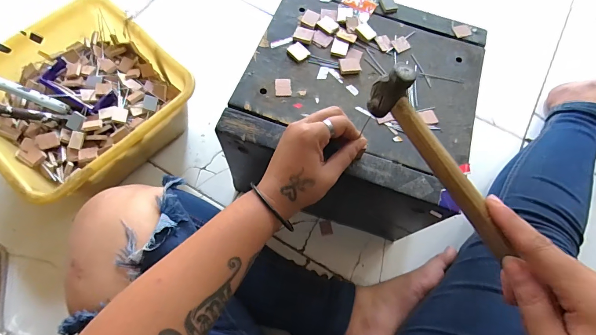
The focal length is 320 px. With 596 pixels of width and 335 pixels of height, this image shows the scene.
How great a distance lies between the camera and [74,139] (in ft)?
1.523

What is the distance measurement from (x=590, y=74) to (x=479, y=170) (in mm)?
329

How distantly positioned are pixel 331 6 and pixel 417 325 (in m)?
0.427

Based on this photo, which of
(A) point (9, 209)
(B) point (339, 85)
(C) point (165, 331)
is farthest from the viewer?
(A) point (9, 209)

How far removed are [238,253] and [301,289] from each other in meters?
0.192

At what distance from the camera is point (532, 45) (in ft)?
2.382

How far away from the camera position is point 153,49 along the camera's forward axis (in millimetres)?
494

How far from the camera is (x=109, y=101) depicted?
1.626 ft

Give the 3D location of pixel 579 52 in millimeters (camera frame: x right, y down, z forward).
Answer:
(606, -248, 693)

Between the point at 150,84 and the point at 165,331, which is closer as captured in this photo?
the point at 165,331

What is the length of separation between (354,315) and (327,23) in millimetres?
388

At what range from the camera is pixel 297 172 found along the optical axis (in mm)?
287

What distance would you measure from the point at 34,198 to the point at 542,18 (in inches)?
41.18

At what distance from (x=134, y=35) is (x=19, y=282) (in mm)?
416

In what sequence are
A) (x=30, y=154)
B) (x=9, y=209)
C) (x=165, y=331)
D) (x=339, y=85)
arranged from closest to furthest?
(x=165, y=331) < (x=339, y=85) < (x=30, y=154) < (x=9, y=209)

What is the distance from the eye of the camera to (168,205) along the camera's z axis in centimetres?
38.0

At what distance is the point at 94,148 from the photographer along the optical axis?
0.474 m

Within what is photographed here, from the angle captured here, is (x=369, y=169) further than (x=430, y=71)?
No

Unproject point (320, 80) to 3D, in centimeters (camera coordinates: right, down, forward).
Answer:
(2.7, -10.6, 39.4)

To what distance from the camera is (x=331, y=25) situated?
1.369ft

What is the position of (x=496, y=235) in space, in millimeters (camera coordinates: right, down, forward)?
(133, 46, 216)

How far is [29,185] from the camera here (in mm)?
417

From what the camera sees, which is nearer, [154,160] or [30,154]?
[30,154]
